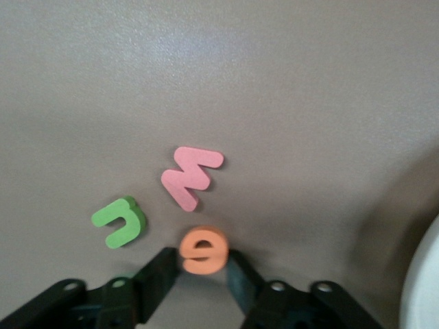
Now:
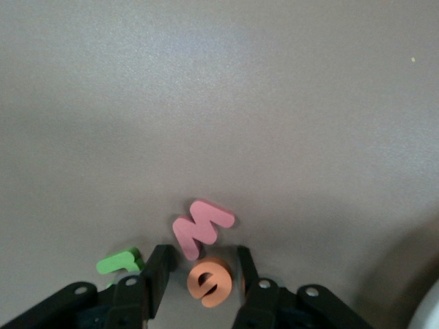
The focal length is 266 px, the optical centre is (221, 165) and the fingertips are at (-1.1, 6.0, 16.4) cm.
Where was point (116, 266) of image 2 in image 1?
[112, 216]
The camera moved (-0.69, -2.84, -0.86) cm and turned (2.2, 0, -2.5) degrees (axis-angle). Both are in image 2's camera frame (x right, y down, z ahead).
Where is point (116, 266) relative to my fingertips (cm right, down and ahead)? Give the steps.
Match in image 1: (112, 216)
Lens distortion: small
Corrected for the turn = (112, 216) rotated by (-2.2, 0, 2.5) degrees = (109, 222)
Shift in y = 222 - 266 = -44 px
Pixels from centre = 222 - 165 = 57 px
Depth = (focal length * move down - pixels from centre * move ahead) / shift = (266 * (-2.84) - 57 * (-0.86)) / (-44) = (-755.44 - (-49.02)) / (-44) = -706.42 / (-44) = 16.1 cm
Right of the camera = (x - centre x) * depth / focal length = (116 - 221) * 16.1 / 266 = -6.4 cm
Down from the camera = (y - centre y) * depth / focal length = (266 - 165) * 16.1 / 266 = 6.1 cm
Offset = (right, down, depth) - fingertips = (-6.4, 6.1, 16.1) - (-1.1, 6.0, 16.4) = (-5.3, 0.1, -0.3) cm
Is that point where the fingertips would close? no
